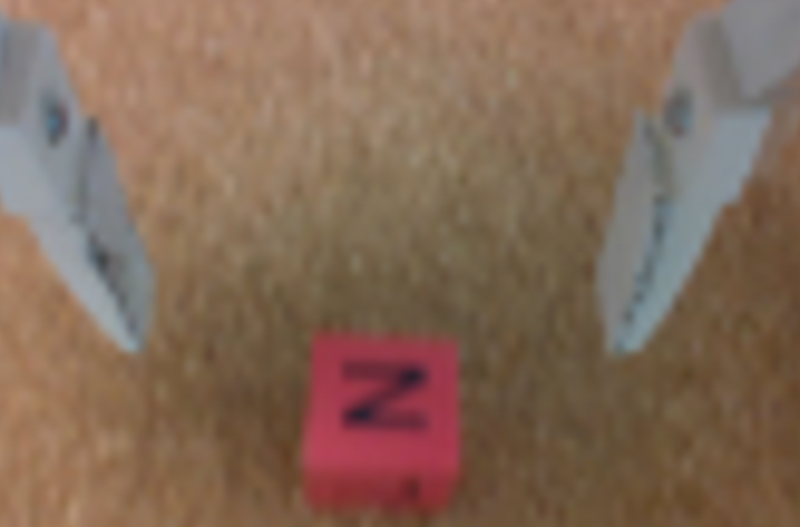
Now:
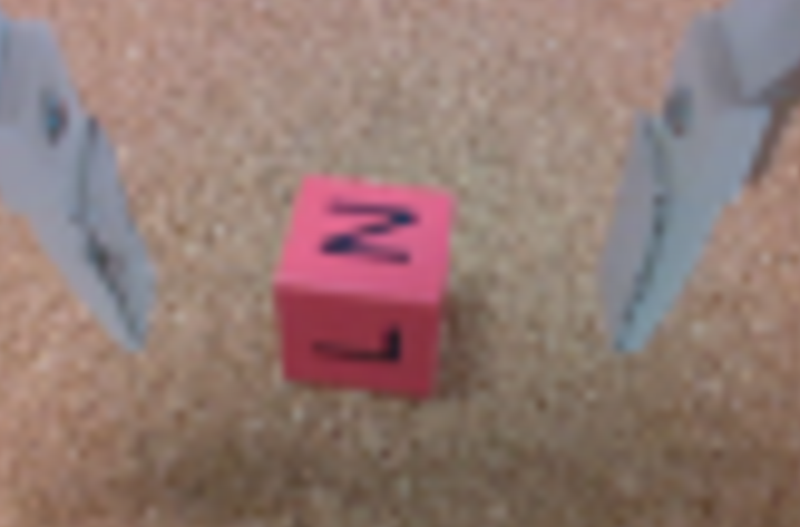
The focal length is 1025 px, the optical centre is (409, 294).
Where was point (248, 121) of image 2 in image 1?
[226, 204]
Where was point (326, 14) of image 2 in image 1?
[284, 58]
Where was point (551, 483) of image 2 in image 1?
out of view
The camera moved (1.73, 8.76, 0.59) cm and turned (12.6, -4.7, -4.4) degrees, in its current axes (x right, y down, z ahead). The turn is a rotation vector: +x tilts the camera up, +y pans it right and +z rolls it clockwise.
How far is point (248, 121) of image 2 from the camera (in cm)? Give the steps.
Match in image 1: (226, 204)
Lens distortion: small
Without the rotation = (226, 204) rotated by (-12.6, 4.7, 4.4) degrees = (310, 420)
Parallax in y = 420 - 121 = 299 px
Pixels from centre = 420 - 294 = 126 px
Depth = (focal length · move down - pixels from centre · move ahead) / parallax = (1025 · 8.76 - 126 · 0.59) / 299 = (8979 - 74.34) / 299 = 8904.66 / 299 = 29.8 cm
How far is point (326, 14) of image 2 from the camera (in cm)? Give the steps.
Match in image 1: (284, 58)
Lens distortion: small
Without the rotation = (284, 58) rotated by (-12.6, 4.7, 4.4) degrees = (380, 283)
Parallax in y = 283 - 14 = 269 px
Pixels from centre = 283 - 294 = -11 px
Depth = (focal length · move down - pixels from centre · move ahead) / parallax = (1025 · 8.76 - (-11) · 0.59) / 269 = (8979 - (-6.49)) / 269 = 8985.49 / 269 = 33.4 cm
